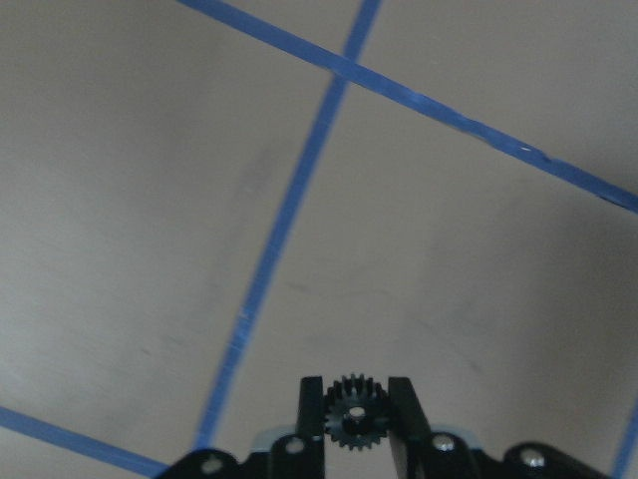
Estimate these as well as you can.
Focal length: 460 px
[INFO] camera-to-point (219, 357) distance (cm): 25
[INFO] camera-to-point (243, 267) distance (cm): 25
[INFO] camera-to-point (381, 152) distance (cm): 25
